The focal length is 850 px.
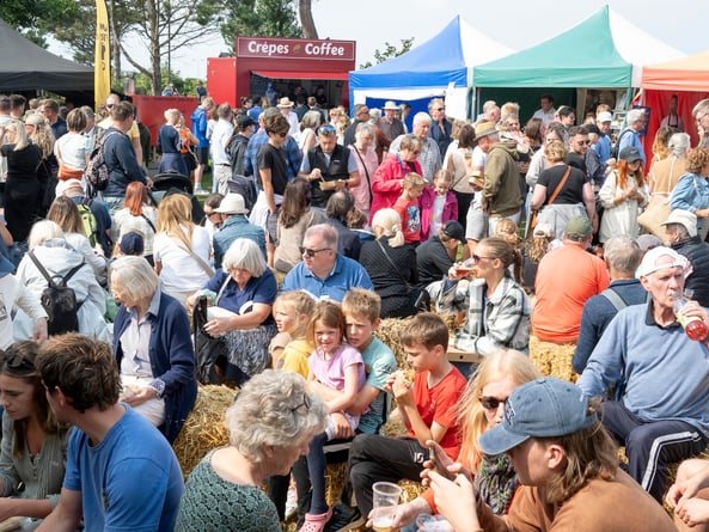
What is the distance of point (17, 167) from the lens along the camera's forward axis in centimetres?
889

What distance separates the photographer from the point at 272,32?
4483 centimetres

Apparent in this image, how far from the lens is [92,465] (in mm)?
3016

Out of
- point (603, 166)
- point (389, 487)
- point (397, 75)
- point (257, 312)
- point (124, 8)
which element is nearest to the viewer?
point (389, 487)

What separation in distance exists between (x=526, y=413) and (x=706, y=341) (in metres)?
2.32

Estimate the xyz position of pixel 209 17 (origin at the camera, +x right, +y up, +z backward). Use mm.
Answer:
(-7916, 13606, -46467)

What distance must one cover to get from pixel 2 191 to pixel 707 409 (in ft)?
27.1

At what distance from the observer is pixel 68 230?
6.32m

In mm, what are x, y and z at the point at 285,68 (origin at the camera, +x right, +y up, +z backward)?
(-2081, 5919, -25491)

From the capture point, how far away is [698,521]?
3.73 metres

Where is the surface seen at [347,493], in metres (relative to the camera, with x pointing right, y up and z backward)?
(-0.04, -1.25, -4.67)

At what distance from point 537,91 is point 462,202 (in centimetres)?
1052

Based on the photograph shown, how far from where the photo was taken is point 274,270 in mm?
7891

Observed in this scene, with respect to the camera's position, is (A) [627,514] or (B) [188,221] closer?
(A) [627,514]

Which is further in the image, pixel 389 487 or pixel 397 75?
pixel 397 75

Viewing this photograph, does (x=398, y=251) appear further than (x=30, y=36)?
No

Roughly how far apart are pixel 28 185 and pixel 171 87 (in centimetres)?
2288

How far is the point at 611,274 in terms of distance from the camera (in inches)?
224

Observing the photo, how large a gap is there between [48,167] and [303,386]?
7185 mm

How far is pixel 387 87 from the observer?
57.0 feet

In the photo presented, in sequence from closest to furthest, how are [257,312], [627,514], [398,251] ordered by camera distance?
[627,514], [257,312], [398,251]

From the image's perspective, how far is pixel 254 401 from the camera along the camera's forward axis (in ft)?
9.14

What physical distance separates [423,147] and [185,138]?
557cm
